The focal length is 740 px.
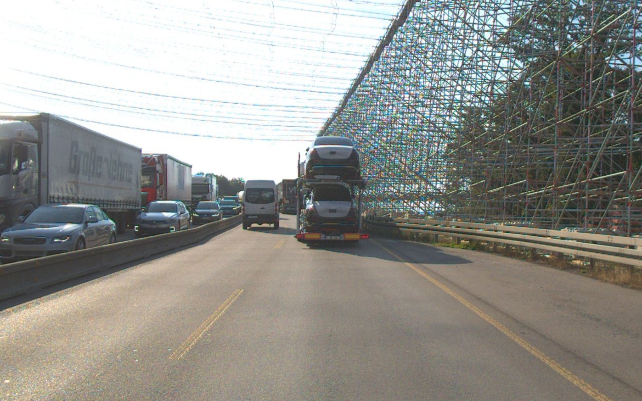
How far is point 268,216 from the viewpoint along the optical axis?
40.0 meters

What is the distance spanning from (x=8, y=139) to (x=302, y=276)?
10.8 metres

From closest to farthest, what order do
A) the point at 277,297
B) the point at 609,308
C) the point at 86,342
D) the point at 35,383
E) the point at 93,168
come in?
the point at 35,383, the point at 86,342, the point at 609,308, the point at 277,297, the point at 93,168

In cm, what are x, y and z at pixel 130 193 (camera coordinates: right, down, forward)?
(-881, -32, 3471)

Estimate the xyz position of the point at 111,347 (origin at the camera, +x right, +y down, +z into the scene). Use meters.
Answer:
(-2.17, 1.45, 7.75)

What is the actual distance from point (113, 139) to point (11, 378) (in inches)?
1046

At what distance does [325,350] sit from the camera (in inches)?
305

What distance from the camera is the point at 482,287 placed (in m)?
13.4

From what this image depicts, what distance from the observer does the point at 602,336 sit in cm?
860

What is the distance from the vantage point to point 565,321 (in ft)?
31.8

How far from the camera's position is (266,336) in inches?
335

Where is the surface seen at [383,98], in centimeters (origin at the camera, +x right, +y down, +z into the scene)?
(555, -854, 6526)

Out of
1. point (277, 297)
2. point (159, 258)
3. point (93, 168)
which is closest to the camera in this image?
point (277, 297)

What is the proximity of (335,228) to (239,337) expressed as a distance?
1892 centimetres

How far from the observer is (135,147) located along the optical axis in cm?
3593

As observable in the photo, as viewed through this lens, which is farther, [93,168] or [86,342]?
[93,168]

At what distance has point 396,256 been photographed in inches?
846

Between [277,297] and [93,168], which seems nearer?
[277,297]

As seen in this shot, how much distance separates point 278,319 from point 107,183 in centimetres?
2330

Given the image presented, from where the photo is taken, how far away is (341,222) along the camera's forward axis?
25.1 m

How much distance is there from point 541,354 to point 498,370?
37.6 inches

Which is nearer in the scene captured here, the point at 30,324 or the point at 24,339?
the point at 24,339

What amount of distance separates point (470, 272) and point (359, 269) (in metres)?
2.59
